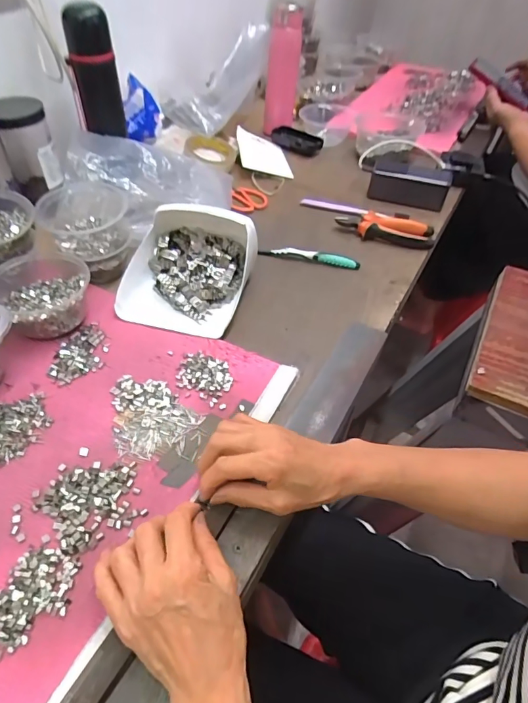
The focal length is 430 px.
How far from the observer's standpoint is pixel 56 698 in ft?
0.894

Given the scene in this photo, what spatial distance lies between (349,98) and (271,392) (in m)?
0.917

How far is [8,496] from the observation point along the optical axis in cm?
36.7

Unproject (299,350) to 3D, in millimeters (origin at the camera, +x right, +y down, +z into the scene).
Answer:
(42, 0, 523)

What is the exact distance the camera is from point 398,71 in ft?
4.159

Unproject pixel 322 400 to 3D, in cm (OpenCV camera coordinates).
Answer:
(6.3, 5.5, 47.2)

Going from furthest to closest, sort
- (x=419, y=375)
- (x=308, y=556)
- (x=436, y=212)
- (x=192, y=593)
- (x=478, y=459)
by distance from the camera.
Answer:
(x=419, y=375) → (x=436, y=212) → (x=308, y=556) → (x=478, y=459) → (x=192, y=593)

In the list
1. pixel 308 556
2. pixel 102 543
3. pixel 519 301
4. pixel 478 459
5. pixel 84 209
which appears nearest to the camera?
pixel 102 543

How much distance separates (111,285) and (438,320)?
1165 millimetres

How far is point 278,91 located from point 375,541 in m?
1.057

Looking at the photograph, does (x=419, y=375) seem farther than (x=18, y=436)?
Yes

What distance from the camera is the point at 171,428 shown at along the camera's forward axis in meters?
0.428

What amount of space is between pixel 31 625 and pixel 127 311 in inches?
13.70

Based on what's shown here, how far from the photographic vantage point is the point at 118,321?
52.9 cm

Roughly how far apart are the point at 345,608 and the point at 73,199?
25.41 inches

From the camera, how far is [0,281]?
0.526 meters

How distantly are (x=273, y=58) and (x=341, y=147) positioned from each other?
261 mm

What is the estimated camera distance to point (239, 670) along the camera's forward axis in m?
0.265

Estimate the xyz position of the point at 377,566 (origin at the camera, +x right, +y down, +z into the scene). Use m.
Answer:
(0.136, 0.260, 0.513)

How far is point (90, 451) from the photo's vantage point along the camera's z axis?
1.323ft

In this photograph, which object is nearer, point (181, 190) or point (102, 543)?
point (102, 543)

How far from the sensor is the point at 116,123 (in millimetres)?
713

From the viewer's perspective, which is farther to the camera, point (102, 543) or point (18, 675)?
point (102, 543)
